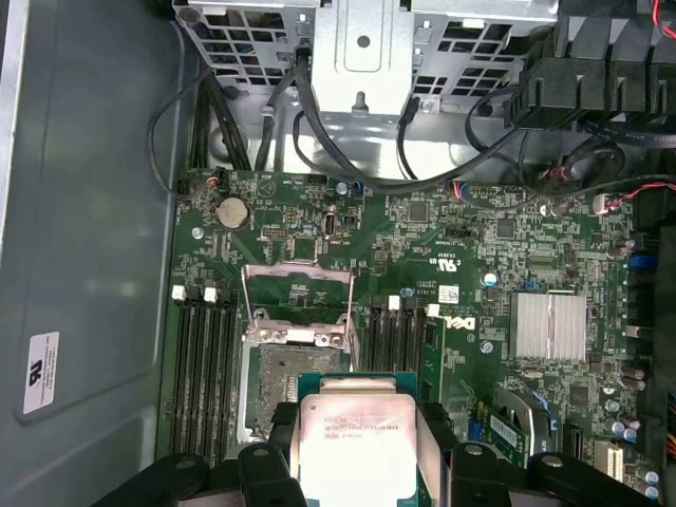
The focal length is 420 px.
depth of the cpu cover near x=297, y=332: 0.265m
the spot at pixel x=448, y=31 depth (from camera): 0.217m
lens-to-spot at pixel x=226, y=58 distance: 0.259m
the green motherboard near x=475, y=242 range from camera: 0.276m
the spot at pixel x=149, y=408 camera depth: 0.264m
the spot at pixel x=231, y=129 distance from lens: 0.292m
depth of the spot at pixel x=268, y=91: 0.297m
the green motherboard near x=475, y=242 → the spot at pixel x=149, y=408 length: 0.236m
